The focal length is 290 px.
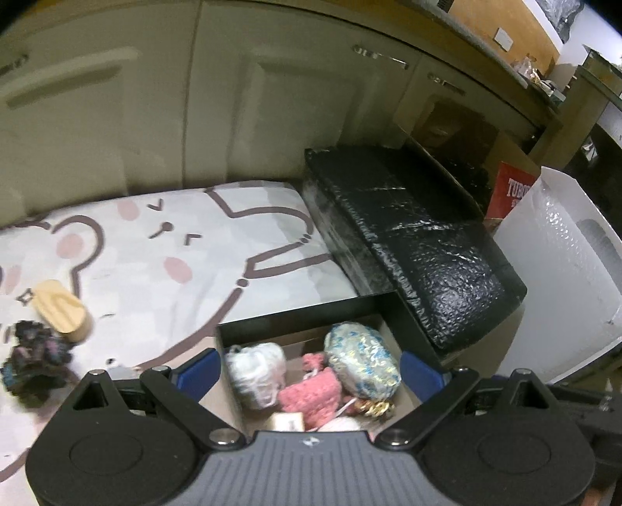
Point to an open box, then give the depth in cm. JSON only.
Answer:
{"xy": [296, 313], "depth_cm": 26.3}

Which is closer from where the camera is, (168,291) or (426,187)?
(168,291)

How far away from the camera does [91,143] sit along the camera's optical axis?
269 millimetres

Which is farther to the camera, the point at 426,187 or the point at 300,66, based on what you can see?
the point at 426,187

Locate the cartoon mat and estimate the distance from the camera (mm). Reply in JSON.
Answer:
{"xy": [156, 241], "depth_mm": 338}

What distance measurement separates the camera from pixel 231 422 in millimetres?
239

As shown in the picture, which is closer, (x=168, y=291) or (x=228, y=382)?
(x=228, y=382)

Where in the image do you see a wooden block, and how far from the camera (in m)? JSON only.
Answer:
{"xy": [62, 306], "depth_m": 0.226}

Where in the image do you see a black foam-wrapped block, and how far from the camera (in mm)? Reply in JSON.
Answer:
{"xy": [416, 241], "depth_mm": 348}

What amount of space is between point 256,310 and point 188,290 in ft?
0.272

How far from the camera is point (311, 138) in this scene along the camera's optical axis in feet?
1.423

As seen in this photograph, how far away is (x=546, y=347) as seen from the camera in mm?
373

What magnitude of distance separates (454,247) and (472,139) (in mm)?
396

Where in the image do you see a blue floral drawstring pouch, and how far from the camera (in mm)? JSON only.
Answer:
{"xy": [362, 360], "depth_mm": 272}

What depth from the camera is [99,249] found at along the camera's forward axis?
30.4cm

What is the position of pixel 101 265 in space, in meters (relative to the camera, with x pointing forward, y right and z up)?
(0.293, -0.260, 0.022)

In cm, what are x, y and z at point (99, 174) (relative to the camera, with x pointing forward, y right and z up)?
(31.3, -30.2, 15.6)

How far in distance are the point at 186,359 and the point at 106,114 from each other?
0.319 meters

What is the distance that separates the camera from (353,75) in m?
0.352

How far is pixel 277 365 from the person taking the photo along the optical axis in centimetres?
24.2

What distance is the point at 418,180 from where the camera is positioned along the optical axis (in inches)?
17.09

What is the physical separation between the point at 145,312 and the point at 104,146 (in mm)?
238
